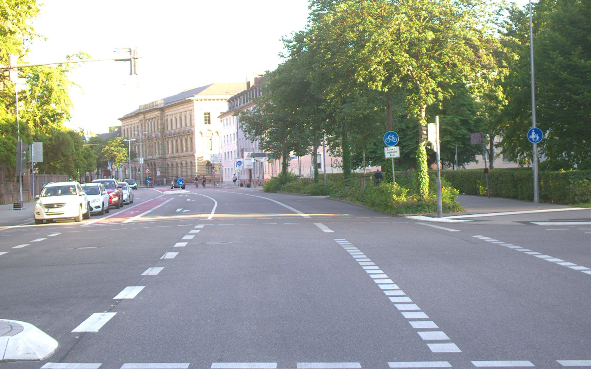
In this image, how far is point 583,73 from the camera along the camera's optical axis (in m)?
40.0

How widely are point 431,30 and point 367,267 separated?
71.7 ft

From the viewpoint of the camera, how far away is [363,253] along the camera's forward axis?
19.5 m

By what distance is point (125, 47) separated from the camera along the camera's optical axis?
35.0 m

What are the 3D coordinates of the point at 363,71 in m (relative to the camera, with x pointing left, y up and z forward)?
(-2.56, 3.97, 38.69)

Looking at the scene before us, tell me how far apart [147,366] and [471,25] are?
28.9 m

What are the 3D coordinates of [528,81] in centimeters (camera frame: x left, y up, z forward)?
(-1026, 429, 4596)

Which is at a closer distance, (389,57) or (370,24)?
(389,57)

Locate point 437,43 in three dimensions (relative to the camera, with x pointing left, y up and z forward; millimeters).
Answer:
(-4876, 4615, 35696)

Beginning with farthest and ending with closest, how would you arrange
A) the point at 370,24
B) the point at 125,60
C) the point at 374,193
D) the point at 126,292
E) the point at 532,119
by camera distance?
the point at 374,193 > the point at 532,119 > the point at 370,24 > the point at 125,60 > the point at 126,292

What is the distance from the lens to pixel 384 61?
113 feet

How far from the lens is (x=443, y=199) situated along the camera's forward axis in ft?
122

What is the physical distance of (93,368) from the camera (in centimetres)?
839

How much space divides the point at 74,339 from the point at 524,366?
411 centimetres

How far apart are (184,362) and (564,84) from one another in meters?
38.1

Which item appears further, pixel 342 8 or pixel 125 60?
pixel 342 8

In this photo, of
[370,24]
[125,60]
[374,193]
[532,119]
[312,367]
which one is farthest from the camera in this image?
[374,193]

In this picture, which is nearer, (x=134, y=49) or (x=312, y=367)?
(x=312, y=367)

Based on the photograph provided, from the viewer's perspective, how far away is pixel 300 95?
5924cm

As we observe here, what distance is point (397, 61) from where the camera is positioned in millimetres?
38307

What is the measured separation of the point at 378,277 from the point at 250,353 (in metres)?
6.42

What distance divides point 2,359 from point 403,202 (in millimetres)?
31243

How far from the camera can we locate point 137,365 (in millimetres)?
8475
